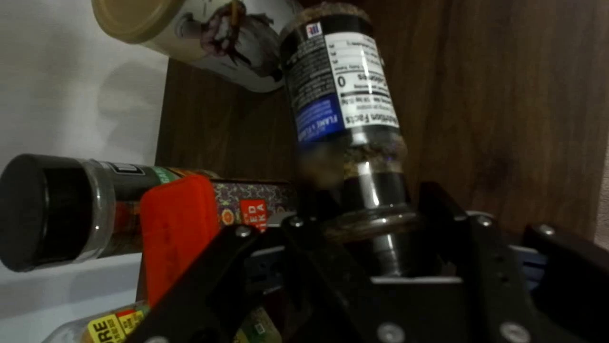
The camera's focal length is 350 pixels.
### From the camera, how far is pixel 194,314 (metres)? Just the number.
0.083

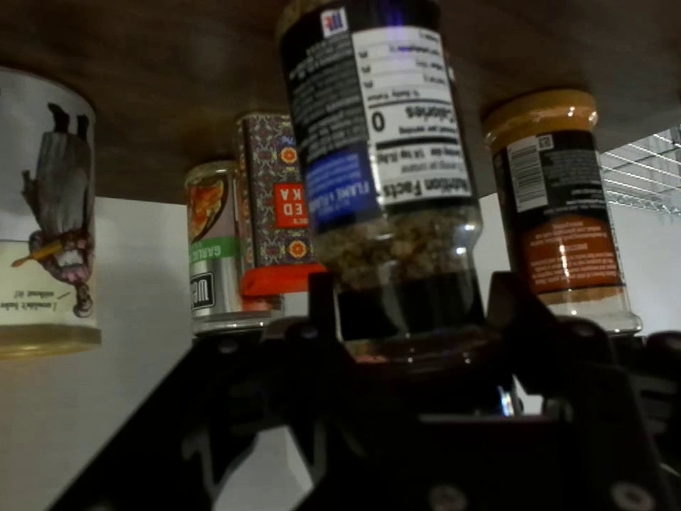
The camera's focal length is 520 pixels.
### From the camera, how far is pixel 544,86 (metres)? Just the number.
0.248

